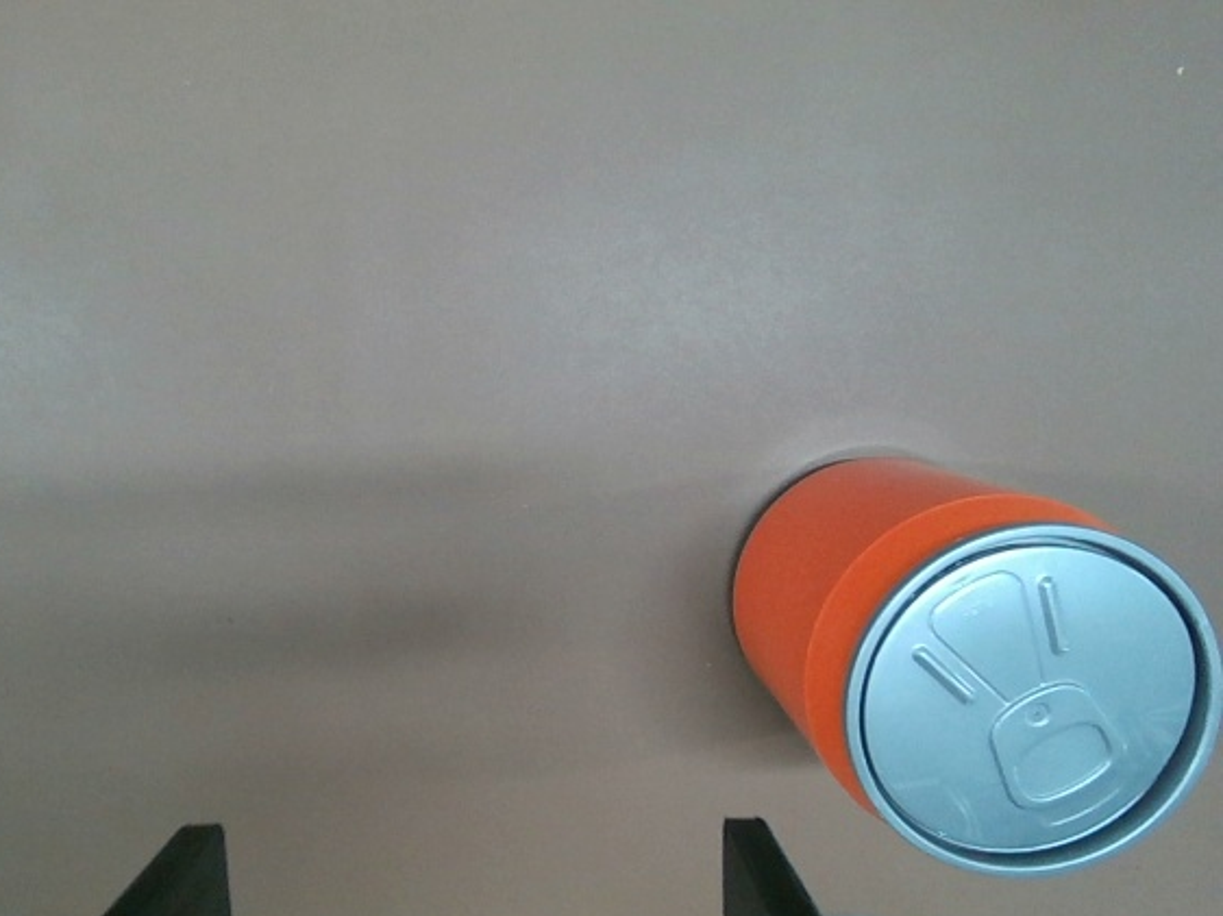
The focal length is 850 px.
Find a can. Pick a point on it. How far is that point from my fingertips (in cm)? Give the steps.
Where the fingertips would meet: pixel (476, 832), depth ≈ 16.4 cm
Can: pixel (993, 664), depth ≈ 36.9 cm
Forward = object depth - fingertip depth = 36.9 - 16.4 = 20.5 cm
Right of the fingertips ≈ 21.4 cm
Down from the fingertips ≈ 0.2 cm
Straight-line distance = sqrt(forward^2 + right^2 + down^2) = sqrt(20.5^2 + 21.4^2 + 0.2^2) = 29.6 cm
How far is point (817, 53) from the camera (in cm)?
51.1
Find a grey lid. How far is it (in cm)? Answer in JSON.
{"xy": [1032, 697], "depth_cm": 36.8}
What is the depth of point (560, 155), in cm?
52.6
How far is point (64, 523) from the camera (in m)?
0.578
